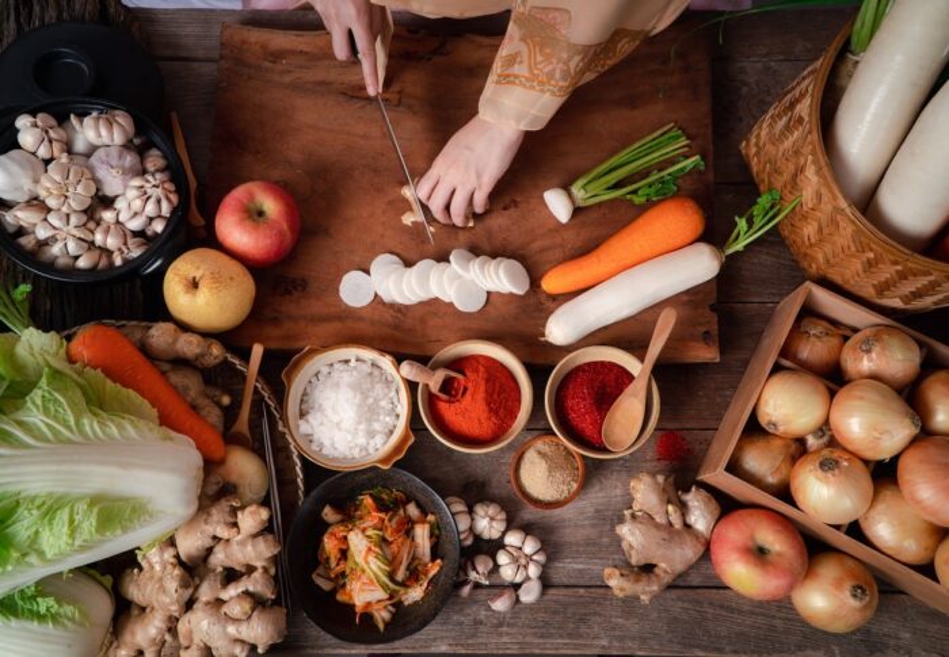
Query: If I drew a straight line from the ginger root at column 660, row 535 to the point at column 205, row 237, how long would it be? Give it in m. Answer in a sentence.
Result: The real-world distance between the ginger root at column 660, row 535 and the point at column 205, row 237 is approximately 0.532 m.
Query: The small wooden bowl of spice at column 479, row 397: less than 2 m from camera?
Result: yep
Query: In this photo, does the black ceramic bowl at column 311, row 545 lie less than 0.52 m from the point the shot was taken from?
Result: nope
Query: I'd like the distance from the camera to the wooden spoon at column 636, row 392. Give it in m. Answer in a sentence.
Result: The z-distance from the camera to the wooden spoon at column 636, row 392 is 0.991 m.
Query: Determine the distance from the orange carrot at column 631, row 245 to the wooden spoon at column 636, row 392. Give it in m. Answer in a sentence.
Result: The straight-line distance between the orange carrot at column 631, row 245 and the wooden spoon at column 636, row 392 is 0.152 m.
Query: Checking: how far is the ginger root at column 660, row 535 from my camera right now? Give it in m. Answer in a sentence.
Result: Measured from the camera, the ginger root at column 660, row 535 is 1.000 m away.
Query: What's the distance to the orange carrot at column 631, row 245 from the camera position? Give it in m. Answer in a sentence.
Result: Measured from the camera, the orange carrot at column 631, row 245 is 1.049 m away.
